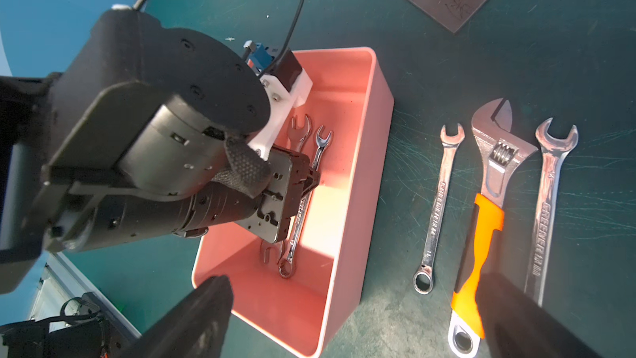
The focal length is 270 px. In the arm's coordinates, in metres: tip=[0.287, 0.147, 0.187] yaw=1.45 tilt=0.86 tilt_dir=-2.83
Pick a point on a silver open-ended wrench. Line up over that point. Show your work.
Silver open-ended wrench: pixel (423, 278)
Spot straight below the gripper: (431, 261)
Offset right in the picture ≈ -0.008 m
Offset up in the picture ≈ -0.014 m
Picture right, in the arm's axes = (cos(yaw), sin(yaw)) = (cos(1.45), sin(1.45)) = (0.121, 0.993)
Picture up, in the arm's axes = (-sin(yaw), cos(yaw)) = (-0.993, 0.121)
Move = offset right * picture right + offset up * picture up = -0.008 * (0.121, 0.993) + (-0.014) * (-0.993, 0.121) = (0.013, -0.010) m
Goal = tip + move = (0.287, 0.147) + (0.013, -0.010) = (0.300, 0.137) m
Distance to move = sqrt(0.013^2 + (-0.010)^2) = 0.016 m
Lined up before moving (within 0.02 m)? 0.016 < 0.02, so yes
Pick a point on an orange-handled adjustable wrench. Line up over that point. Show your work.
Orange-handled adjustable wrench: pixel (504, 151)
Spot straight below the gripper: (431, 261)
Offset right in the picture ≈ 0.072 m
Offset up in the picture ≈ 0.088 m
Picture right, in the arm's axes = (cos(yaw), sin(yaw)) = (cos(1.45), sin(1.45)) = (0.121, 0.993)
Picture up, in the arm's axes = (-sin(yaw), cos(yaw)) = (-0.993, 0.121)
Move = offset right * picture right + offset up * picture up = 0.072 * (0.121, 0.993) + 0.088 * (-0.993, 0.121) = (-0.079, 0.082) m
Goal = tip + move = (0.287, 0.147) + (-0.079, 0.082) = (0.208, 0.229) m
Distance to move = sqrt((-0.079)^2 + 0.082^2) = 0.114 m
Lined up before moving (within 0.02 m)? 0.114 >= 0.02, so no
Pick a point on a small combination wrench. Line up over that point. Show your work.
Small combination wrench: pixel (322, 143)
Spot straight below the gripper: (431, 261)
Offset right in the picture ≈ -0.118 m
Offset up in the picture ≈ 0.123 m
Picture right, in the arm's axes = (cos(yaw), sin(yaw)) = (cos(1.45), sin(1.45)) = (0.121, 0.993)
Picture up, in the arm's axes = (-sin(yaw), cos(yaw)) = (-0.993, 0.121)
Move = offset right * picture right + offset up * picture up = -0.118 * (0.121, 0.993) + 0.123 * (-0.993, 0.121) = (-0.136, -0.102) m
Goal = tip + move = (0.287, 0.147) + (-0.136, -0.102) = (0.151, 0.045) m
Distance to move = sqrt((-0.136)^2 + (-0.102)^2) = 0.170 m
Lined up before moving (within 0.02 m)? 0.170 >= 0.02, so no
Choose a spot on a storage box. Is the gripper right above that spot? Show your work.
Storage box: pixel (296, 309)
Spot straight below the gripper: (431, 261)
Offset right in the picture ≈ -0.121 m
Offset up in the picture ≈ -0.042 m
Picture right, in the arm's axes = (cos(yaw), sin(yaw)) = (cos(1.45), sin(1.45)) = (0.121, 0.993)
Picture up, in the arm's axes = (-sin(yaw), cos(yaw)) = (-0.993, 0.121)
Move = offset right * picture right + offset up * picture up = -0.121 * (0.121, 0.993) + (-0.042) * (-0.993, 0.121) = (0.027, -0.125) m
Goal = tip + move = (0.287, 0.147) + (0.027, -0.125) = (0.314, 0.022) m
Distance to move = sqrt(0.027^2 + (-0.125)^2) = 0.128 m
Lined up (within 0.02 m)? 0.128 >= 0.02, so no
